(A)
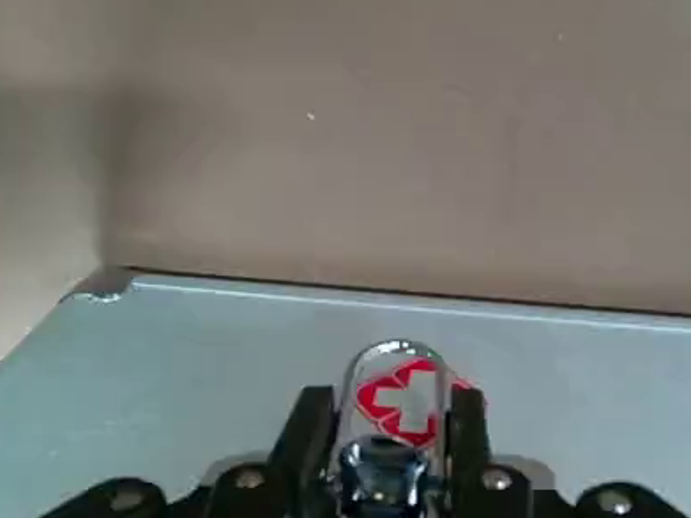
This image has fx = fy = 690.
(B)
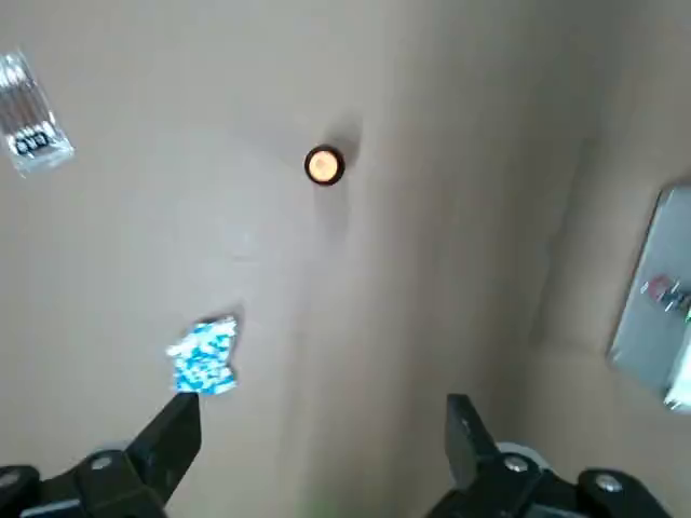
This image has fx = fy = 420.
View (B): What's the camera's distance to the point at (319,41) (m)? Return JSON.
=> {"result_m": 0.495}
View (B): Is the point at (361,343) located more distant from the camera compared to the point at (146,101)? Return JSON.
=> {"result": true}
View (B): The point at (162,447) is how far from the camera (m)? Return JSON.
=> {"result_m": 0.113}
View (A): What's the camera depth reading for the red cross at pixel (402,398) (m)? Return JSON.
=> {"result_m": 0.168}
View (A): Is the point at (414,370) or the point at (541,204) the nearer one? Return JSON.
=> {"result": "point at (414,370)"}
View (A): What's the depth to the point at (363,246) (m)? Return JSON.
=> {"result_m": 0.230}
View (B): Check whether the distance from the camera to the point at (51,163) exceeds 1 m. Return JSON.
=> {"result": false}
